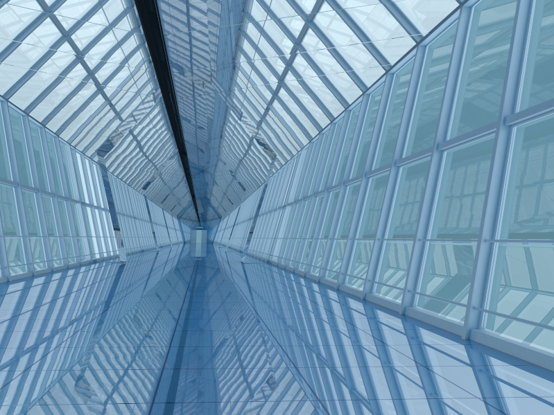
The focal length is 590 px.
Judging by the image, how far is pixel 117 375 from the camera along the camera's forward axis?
467 centimetres

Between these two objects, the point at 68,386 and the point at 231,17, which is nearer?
the point at 68,386

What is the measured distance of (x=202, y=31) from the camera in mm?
7779

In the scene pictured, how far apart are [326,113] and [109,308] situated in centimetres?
980

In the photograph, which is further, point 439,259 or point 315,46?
point 439,259

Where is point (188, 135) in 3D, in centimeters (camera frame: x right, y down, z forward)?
(-242, -192, 1606)

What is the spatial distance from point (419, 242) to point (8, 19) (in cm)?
668

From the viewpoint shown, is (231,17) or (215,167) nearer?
(231,17)

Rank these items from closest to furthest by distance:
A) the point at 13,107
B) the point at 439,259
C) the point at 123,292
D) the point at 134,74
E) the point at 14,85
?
1. the point at 134,74
2. the point at 123,292
3. the point at 14,85
4. the point at 13,107
5. the point at 439,259

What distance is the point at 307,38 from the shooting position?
357 inches

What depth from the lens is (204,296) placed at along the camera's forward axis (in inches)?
418

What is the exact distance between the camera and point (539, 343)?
34.9 meters

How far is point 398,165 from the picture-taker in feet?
34.8

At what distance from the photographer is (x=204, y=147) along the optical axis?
18.9 m

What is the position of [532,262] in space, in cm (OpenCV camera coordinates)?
(1388, 278, 3449)

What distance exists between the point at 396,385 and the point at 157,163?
2063 centimetres

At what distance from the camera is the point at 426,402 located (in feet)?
13.4

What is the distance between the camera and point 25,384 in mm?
4361

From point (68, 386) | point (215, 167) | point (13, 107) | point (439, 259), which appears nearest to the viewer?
point (68, 386)

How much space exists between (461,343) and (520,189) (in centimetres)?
3111

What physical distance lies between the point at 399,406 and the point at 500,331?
30791 mm

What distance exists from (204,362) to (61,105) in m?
11.4

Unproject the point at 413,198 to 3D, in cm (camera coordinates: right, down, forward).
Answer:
(619, -48, 2775)
